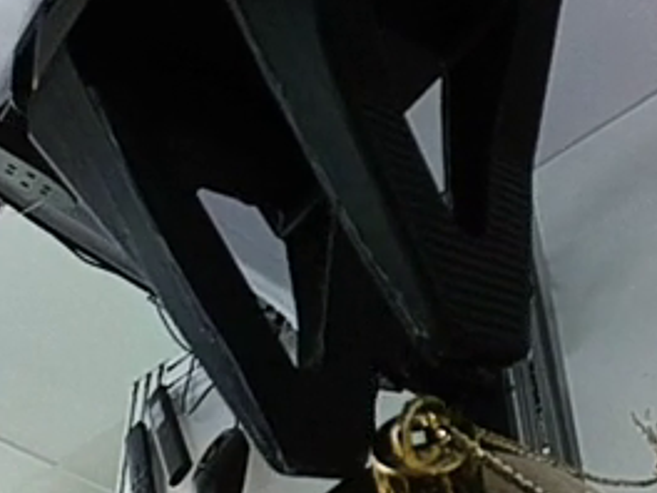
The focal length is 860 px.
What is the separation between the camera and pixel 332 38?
9.7 centimetres

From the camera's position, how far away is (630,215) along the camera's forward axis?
64.5cm

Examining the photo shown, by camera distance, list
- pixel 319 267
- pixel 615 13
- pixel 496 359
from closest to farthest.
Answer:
pixel 496 359, pixel 319 267, pixel 615 13

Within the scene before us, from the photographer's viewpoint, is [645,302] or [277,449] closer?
[277,449]

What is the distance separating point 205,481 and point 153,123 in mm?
766

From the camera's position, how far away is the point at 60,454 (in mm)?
1917

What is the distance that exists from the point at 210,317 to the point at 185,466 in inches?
33.68

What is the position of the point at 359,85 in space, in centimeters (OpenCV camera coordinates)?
(0.3, -1.8, 9.7)

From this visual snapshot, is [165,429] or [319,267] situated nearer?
[319,267]

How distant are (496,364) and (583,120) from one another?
0.668 metres

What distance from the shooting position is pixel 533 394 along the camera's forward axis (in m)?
0.628

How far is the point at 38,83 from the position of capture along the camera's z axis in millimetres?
142

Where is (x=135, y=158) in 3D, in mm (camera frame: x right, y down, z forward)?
(-29, -13, 124)

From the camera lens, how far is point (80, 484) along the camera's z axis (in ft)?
6.630

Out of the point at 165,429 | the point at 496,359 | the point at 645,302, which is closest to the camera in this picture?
the point at 496,359

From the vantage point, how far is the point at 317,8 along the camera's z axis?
3.82 inches

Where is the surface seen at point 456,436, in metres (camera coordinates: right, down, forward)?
(0.013, 0.020, 0.087)

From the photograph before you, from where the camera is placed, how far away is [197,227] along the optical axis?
0.123 meters

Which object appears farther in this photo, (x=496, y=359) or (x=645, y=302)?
(x=645, y=302)

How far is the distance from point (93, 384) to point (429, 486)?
1.689 metres

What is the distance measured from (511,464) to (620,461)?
1.646ft

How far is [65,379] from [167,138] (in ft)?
5.415

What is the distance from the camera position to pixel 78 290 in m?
1.459
